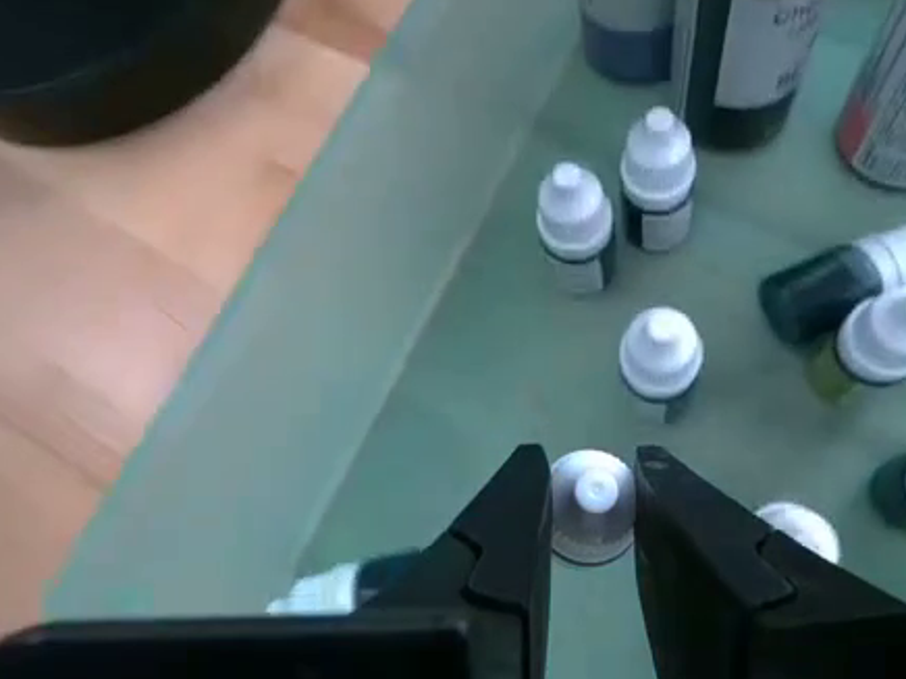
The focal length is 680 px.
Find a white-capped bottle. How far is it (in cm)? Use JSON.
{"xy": [572, 198], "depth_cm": 14.8}
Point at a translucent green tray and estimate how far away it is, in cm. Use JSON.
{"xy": [402, 356], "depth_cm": 19.2}
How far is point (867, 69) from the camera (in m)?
0.160
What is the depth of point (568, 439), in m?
0.178
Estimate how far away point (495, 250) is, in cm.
19.7
